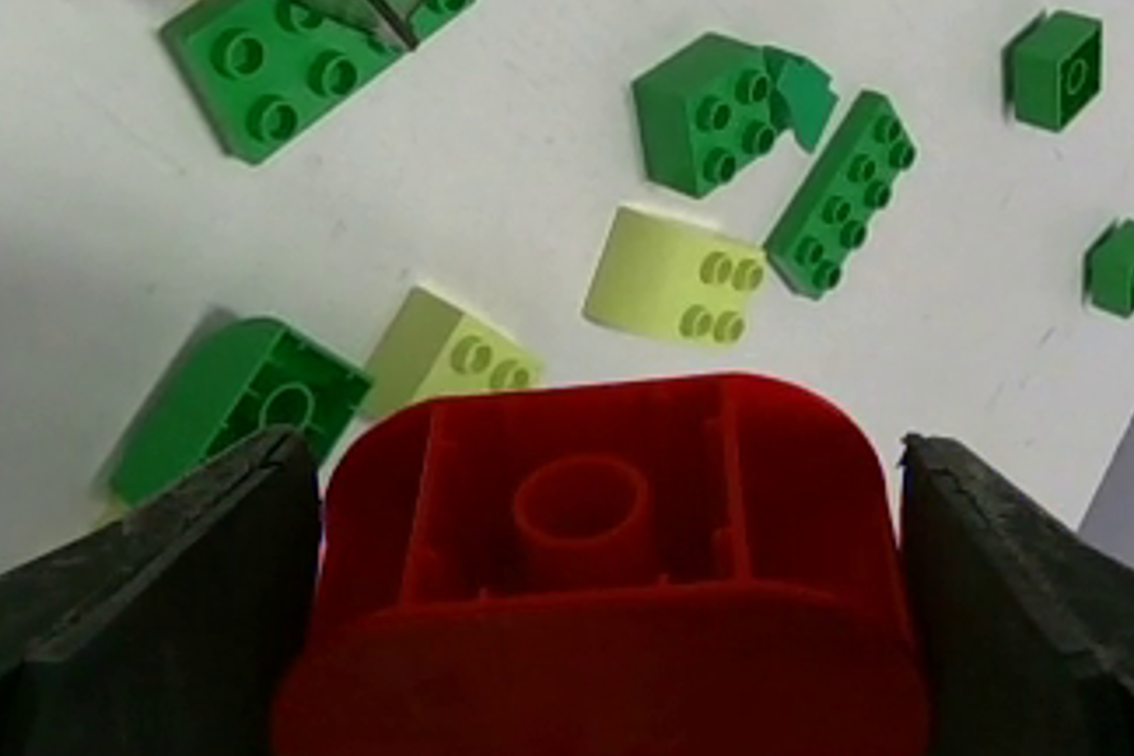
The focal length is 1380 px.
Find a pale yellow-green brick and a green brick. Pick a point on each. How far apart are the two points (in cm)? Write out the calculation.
Pale yellow-green brick: at (677, 281), depth ≈ 37.9 cm
Green brick: at (841, 194), depth ≈ 44.0 cm
Offset across the image ≈ 6.1 cm
Depth offset = 44.0 - 37.9 = 6.1 cm
Straight-line distance = sqrt(offset across the image^2 + depth offset^2) = sqrt(6.1^2 + 6.1^2) = 8.6 cm
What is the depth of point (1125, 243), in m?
0.633
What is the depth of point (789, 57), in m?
0.390
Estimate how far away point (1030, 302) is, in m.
0.605
